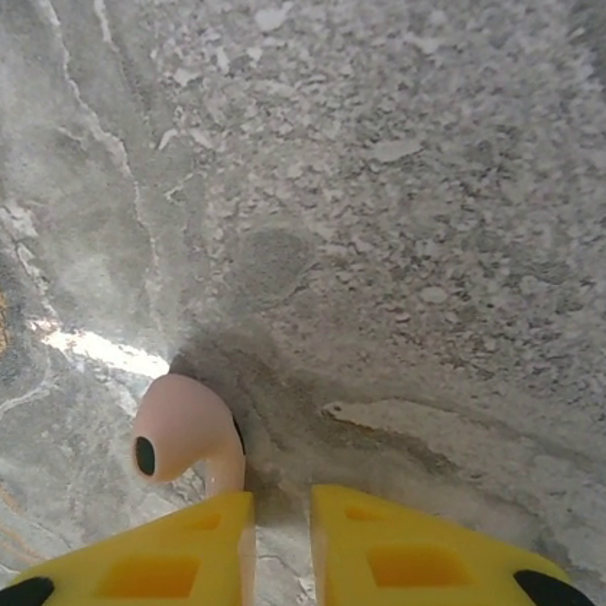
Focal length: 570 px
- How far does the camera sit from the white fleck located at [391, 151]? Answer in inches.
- That's 2.9 in.
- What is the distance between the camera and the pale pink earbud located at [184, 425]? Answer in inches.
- I'd estimate 3.2 in.
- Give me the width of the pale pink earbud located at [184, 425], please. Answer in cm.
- About 1.3 cm across.
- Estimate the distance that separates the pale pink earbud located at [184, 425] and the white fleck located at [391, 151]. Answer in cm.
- My estimate is 4.8 cm.
